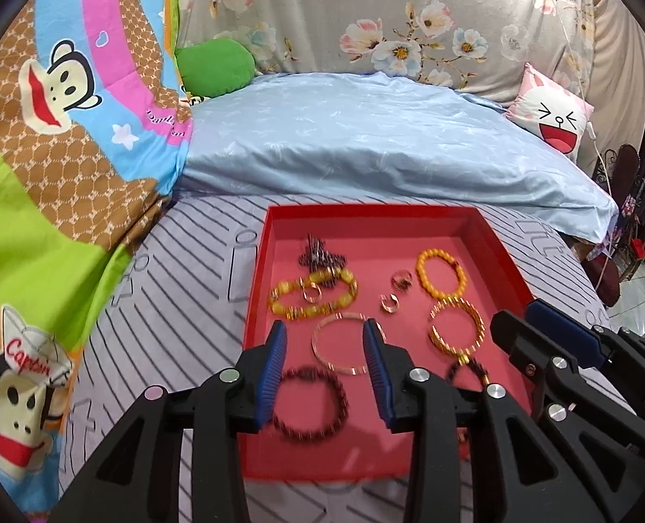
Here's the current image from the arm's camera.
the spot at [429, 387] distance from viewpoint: 7 centimeters
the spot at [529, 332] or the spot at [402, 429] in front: The spot at [402, 429]
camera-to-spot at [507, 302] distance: 21 centimeters
